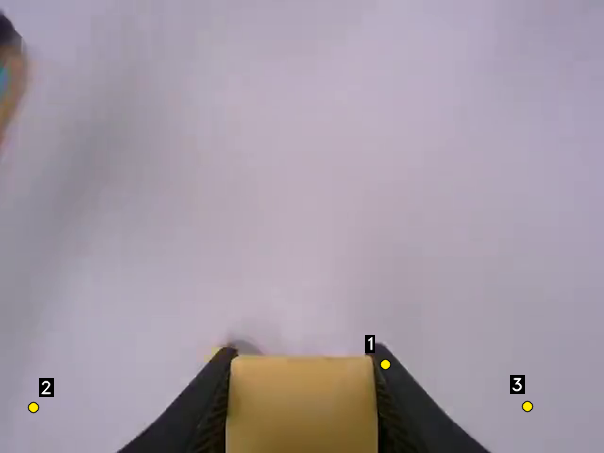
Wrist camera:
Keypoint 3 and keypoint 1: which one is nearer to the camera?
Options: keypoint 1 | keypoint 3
keypoint 1
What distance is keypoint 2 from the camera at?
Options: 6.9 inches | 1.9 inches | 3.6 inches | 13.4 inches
13.4 inches
